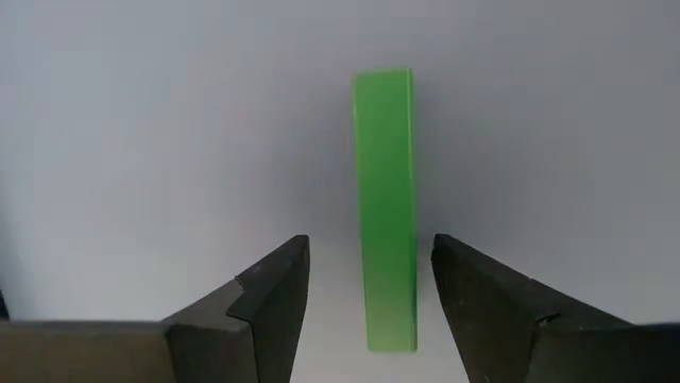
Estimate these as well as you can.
The in-plane displacement between the gripper axis and the long green brick amounts to 0.1 cm right and 2.2 cm up.
The depth of the long green brick is 9.2 cm.
